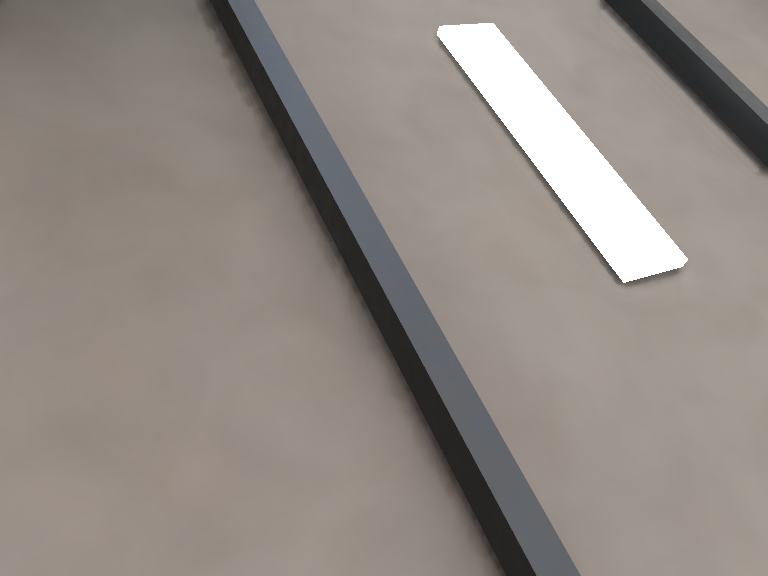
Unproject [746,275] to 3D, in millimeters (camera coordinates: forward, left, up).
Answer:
(2621, -1319, 45)

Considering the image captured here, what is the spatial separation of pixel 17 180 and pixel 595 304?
5.969 ft

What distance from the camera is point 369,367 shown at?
6.562 ft

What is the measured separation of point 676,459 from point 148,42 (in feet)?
7.442

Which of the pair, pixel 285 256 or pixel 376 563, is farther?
pixel 285 256

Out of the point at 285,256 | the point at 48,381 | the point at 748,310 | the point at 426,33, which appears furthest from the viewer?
the point at 426,33

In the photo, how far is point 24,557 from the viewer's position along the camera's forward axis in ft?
4.958

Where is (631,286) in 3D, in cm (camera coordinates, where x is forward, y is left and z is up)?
(244.5, -84.0, 0.5)

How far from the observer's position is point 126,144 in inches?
90.63

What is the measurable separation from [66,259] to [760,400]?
212.1 centimetres

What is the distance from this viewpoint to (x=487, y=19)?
3307mm

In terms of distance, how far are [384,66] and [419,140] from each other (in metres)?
0.437

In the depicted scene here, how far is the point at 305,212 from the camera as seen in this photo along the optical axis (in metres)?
2.302

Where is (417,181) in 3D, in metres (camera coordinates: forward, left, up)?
(2.517, -0.117, 0.372)

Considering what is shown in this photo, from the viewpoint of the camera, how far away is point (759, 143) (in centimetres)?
306.8

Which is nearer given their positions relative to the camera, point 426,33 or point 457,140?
point 457,140

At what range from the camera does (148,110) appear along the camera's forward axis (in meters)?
2.421

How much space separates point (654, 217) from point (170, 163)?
1.748 metres

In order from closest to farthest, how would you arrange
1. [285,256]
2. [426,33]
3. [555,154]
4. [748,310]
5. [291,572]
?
[291,572] → [285,256] → [748,310] → [555,154] → [426,33]

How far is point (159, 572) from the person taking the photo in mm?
1554

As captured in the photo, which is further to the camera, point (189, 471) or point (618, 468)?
point (618, 468)

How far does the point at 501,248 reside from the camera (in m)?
2.411

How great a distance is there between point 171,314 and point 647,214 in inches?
67.29
